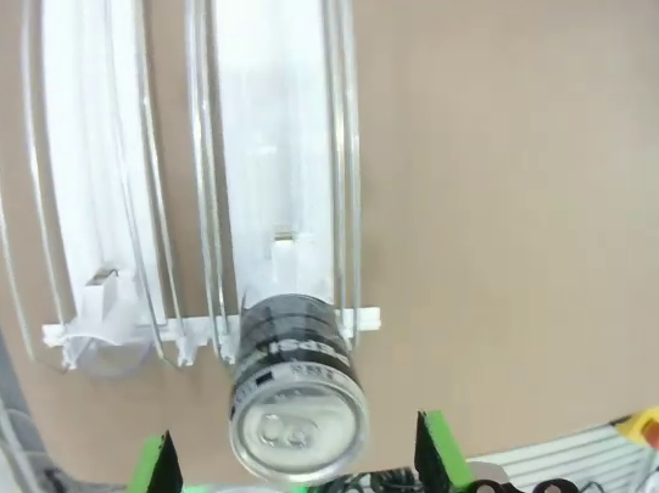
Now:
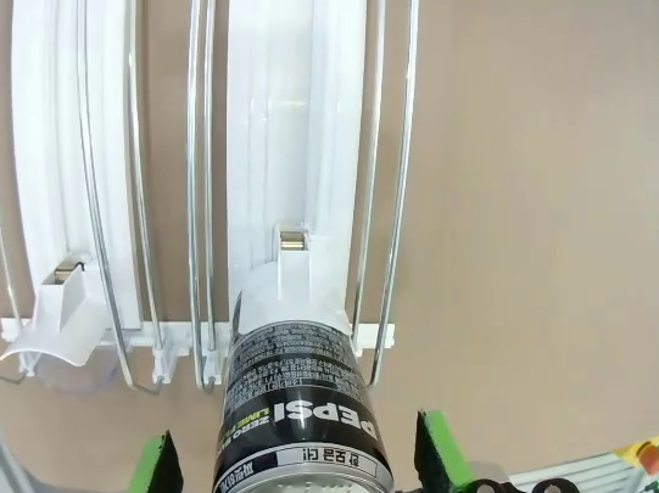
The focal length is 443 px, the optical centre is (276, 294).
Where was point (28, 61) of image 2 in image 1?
[62, 108]
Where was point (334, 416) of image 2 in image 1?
[313, 346]
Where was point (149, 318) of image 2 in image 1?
[173, 315]
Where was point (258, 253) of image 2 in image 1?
[258, 254]
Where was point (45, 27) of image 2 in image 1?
[75, 80]
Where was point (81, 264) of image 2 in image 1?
[115, 271]
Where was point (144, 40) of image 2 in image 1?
[156, 89]
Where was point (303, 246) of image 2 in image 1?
[292, 240]
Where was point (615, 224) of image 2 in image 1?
[568, 205]
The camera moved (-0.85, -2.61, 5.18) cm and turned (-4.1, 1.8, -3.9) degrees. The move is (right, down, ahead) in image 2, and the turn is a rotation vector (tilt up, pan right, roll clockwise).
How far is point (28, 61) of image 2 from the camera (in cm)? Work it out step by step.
In image 1: (62, 108)
Lens distortion: too large to triangulate
Depth ≈ 18.2 cm
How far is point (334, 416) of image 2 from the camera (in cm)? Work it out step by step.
In image 1: (313, 346)
Lens distortion: small
Without the rotation = (313, 346) rotated by (4.1, -1.8, 3.9) degrees = (296, 316)
Parallax in y = 316 - 416 = -100 px
Pixels from centre = 316 - 294 = 22 px
Depth = (focal length * move down - pixels from centre * move ahead) / parallax = (443 * (-2.61) - 22 * 5.18) / (-100) = (-1156.23 - 113.96) / (-100) = -1270.19 / (-100) = 12.7 cm
